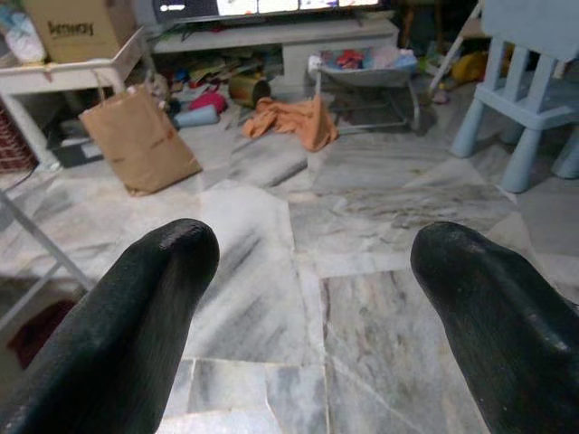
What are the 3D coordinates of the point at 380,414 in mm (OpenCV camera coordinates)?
(189, 419, 781)

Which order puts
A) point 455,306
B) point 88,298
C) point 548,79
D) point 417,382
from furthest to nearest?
point 548,79
point 417,382
point 455,306
point 88,298

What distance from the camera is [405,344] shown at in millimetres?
887

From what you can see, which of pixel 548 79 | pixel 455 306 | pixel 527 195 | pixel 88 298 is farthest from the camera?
pixel 527 195

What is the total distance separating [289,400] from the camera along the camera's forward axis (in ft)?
2.661

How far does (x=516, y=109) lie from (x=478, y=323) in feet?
4.385

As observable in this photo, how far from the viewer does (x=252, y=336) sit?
923 mm

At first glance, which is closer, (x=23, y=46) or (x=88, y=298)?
(x=88, y=298)

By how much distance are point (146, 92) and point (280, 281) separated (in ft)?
2.583

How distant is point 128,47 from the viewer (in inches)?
58.40

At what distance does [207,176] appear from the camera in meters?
1.441

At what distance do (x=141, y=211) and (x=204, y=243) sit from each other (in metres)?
1.322

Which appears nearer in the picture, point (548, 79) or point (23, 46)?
point (548, 79)

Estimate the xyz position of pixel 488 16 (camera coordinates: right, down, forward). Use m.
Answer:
(0.619, -0.626, 1.154)

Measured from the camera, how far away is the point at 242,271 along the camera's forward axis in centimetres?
107.7

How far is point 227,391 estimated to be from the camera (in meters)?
0.835

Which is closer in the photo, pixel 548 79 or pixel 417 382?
pixel 417 382

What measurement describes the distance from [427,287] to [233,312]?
931 millimetres

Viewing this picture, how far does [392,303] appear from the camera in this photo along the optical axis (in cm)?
97.0

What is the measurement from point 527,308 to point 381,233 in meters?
1.121

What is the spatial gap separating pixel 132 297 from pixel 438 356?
0.934 meters

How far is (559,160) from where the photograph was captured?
132.0 centimetres

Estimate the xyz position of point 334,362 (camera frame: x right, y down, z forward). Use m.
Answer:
(0.100, 0.341, 0.865)
